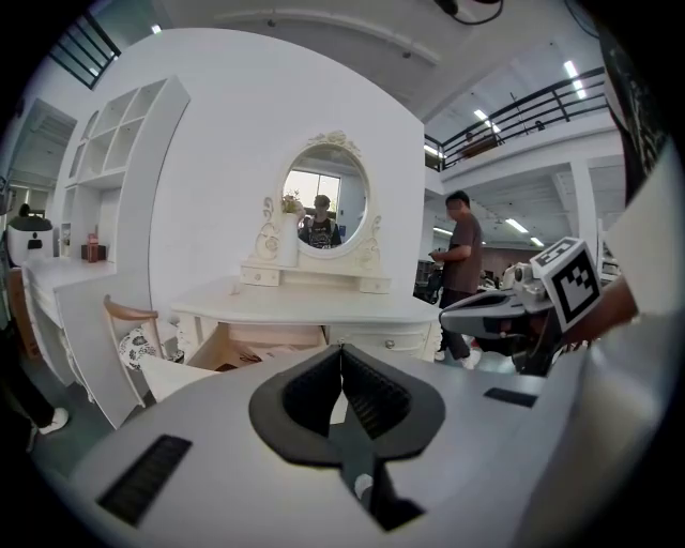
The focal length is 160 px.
From the camera's point of view, which is nearer: the spot at 332,197 or the spot at 453,177? Answer: spot at 332,197
Check which of the spot at 432,353 and the spot at 313,323 is farther from the camera. Answer: spot at 432,353
Which one's further back, the spot at 440,166 or the spot at 208,271? Answer: spot at 440,166
Does the spot at 325,127 lie beyond 50 inches of the camera? Answer: No.
Measure how far the spot at 313,323 and the spot at 325,127 are from each other. (in inches) Number only. Answer: 39.3
